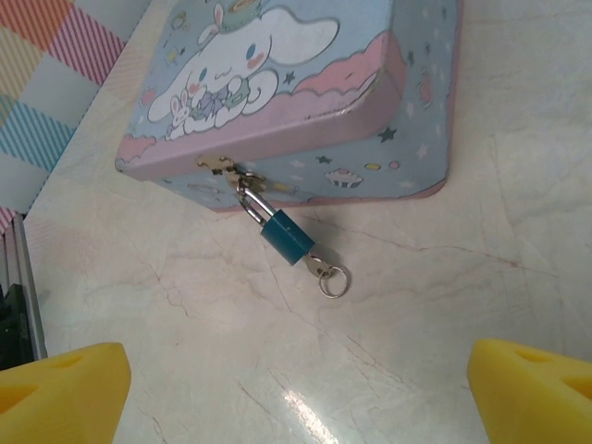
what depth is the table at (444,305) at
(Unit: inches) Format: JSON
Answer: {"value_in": 5.7}
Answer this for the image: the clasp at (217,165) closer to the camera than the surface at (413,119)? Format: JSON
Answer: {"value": false}
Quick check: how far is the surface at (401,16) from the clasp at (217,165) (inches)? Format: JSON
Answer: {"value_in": 3.8}
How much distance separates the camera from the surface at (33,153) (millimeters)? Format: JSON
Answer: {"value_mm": 614}
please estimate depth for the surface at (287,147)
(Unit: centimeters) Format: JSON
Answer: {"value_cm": 14.3}
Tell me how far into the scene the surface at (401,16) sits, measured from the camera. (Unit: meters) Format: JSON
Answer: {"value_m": 0.120}
